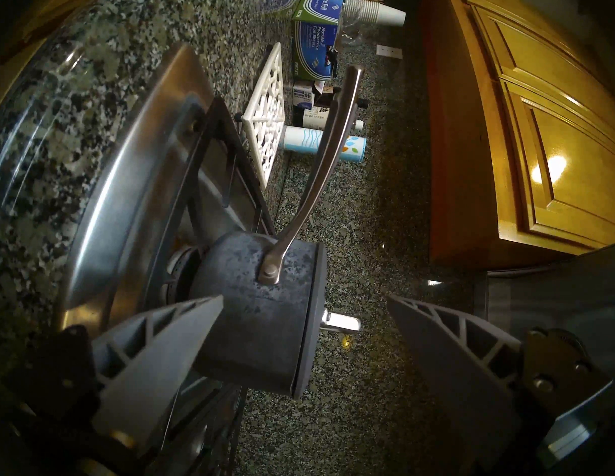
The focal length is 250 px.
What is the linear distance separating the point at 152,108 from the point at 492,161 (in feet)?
1.906

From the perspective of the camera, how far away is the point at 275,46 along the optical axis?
0.336 meters

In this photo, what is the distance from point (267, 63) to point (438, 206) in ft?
1.923

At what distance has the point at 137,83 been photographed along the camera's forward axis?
12.8cm

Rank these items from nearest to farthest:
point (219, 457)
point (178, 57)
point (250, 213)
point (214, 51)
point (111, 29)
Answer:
1. point (111, 29)
2. point (178, 57)
3. point (214, 51)
4. point (250, 213)
5. point (219, 457)

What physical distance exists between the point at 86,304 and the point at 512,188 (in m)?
0.643

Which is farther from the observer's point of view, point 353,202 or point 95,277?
point 353,202

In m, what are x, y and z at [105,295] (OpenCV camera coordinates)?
(-0.118, 0.034, 0.128)

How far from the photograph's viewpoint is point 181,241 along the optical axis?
0.196 m

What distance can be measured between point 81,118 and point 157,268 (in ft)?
0.296

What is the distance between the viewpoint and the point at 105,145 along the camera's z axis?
0.118 metres

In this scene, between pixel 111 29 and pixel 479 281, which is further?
pixel 479 281

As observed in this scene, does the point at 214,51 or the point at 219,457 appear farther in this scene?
the point at 219,457

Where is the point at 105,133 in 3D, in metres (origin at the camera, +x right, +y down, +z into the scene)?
(-0.111, -0.057, 0.116)

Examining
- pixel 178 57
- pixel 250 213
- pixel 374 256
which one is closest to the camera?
pixel 178 57

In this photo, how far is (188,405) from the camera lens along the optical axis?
9.26 inches

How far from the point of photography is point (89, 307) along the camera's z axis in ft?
0.381

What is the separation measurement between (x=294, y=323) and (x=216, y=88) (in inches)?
9.24

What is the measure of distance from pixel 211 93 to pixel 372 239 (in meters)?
0.578

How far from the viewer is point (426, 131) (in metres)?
0.805

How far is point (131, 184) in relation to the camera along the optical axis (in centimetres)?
13.7

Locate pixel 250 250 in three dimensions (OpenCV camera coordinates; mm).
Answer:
(-46, 10, 197)

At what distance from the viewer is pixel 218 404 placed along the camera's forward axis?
325 millimetres
